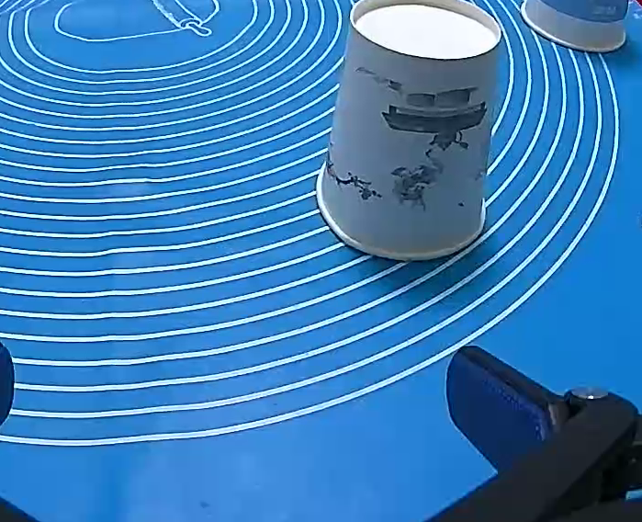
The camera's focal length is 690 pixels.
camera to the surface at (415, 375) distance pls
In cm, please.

21.5 centimeters

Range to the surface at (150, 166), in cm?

27.7 centimeters

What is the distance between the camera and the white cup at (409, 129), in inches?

8.5 inches

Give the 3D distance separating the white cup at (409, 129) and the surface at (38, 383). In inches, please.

5.6 inches

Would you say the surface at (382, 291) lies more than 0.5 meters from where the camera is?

no

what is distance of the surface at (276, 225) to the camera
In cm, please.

25.8 centimeters

